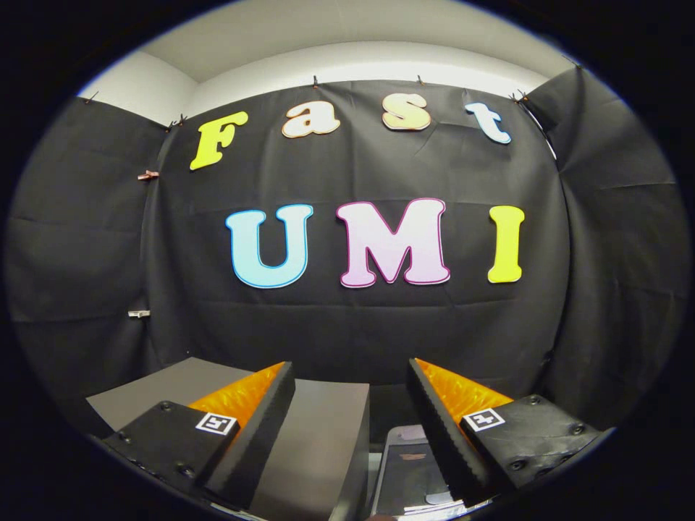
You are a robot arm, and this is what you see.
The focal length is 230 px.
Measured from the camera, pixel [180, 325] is 831 millimetres away.
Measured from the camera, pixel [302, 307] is 775 millimetres away.
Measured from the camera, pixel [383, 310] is 751 millimetres away.
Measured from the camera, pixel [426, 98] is 741 millimetres away.
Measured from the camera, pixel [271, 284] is 787 millimetres away.
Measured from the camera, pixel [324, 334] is 768 millimetres away.
